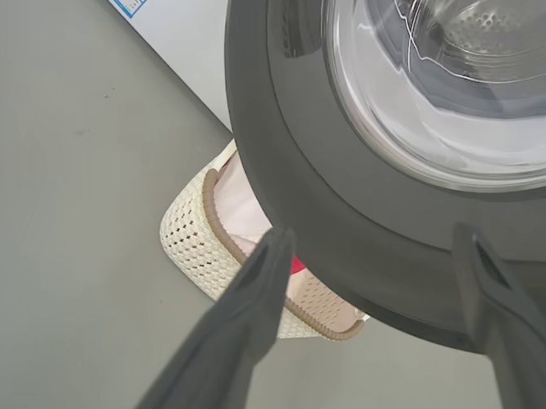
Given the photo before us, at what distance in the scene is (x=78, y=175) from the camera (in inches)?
19.42

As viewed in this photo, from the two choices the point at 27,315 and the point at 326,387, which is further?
the point at 326,387

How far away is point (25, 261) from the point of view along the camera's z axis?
17.29 inches

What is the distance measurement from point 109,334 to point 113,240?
10.2cm

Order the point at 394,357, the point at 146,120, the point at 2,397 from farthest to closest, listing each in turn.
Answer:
the point at 394,357, the point at 146,120, the point at 2,397

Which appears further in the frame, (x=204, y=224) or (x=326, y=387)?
(x=326, y=387)

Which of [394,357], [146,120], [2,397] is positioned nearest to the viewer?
[2,397]

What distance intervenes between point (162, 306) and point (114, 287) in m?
0.061

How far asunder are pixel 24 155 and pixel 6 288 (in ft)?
0.434

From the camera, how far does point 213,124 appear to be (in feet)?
2.101

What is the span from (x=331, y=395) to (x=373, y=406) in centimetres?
13.2

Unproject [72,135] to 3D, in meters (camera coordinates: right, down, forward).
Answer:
(-0.216, -0.077, 0.498)

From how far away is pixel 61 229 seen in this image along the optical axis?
1.536 ft

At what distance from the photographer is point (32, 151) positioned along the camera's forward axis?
46.7 cm

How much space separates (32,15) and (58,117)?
11.7cm

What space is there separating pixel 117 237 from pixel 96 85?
7.24 inches

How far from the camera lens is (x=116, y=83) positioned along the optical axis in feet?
1.791

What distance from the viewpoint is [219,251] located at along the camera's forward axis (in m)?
0.485

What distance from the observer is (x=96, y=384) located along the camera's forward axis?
1.487ft

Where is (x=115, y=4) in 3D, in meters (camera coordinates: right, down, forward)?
(-0.208, -0.271, 0.589)

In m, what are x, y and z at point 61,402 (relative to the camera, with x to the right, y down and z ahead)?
(-0.197, 0.189, 0.428)

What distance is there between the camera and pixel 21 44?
1.577 feet
